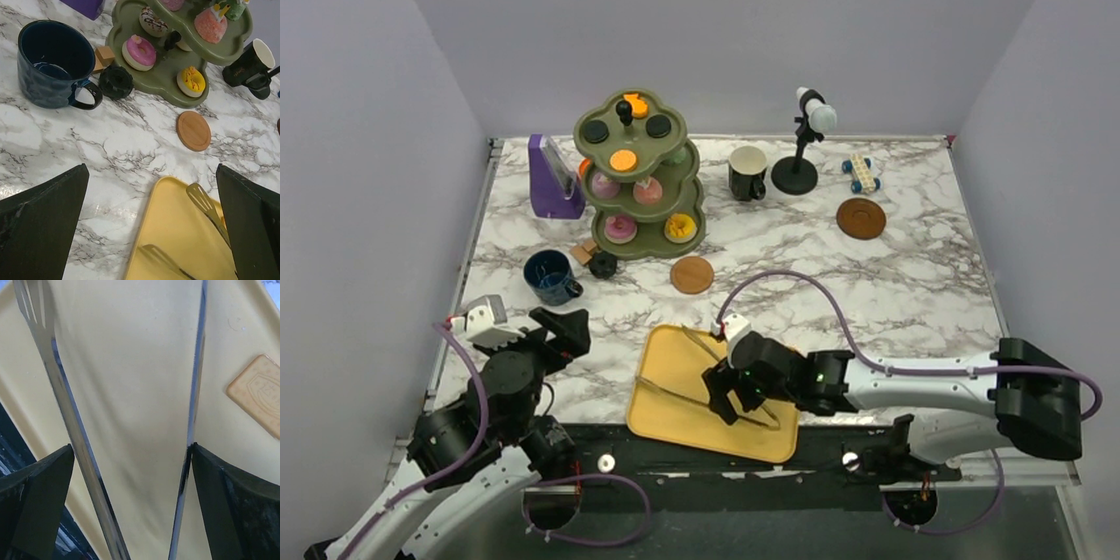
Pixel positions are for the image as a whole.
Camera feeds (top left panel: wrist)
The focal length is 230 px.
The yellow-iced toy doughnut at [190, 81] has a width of 6.6 cm.
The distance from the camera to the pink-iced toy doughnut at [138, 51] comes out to 42.8 cm.
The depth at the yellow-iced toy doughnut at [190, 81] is 48.1 cm.
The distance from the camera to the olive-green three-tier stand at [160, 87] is 45.6 cm.
